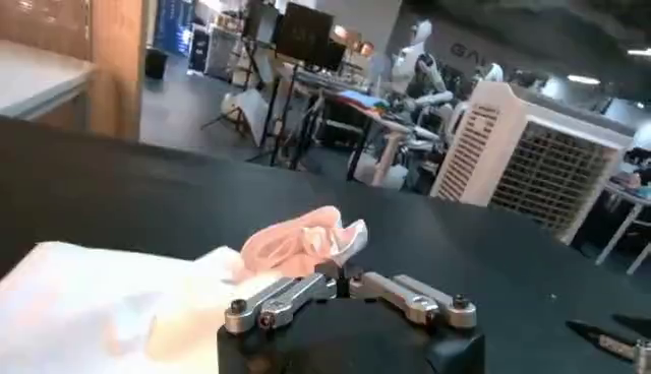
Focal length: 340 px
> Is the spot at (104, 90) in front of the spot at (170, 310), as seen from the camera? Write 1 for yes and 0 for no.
0
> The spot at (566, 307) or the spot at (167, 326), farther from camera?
The spot at (566, 307)
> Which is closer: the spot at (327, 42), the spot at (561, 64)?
The spot at (327, 42)
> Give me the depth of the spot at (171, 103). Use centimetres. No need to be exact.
384 cm
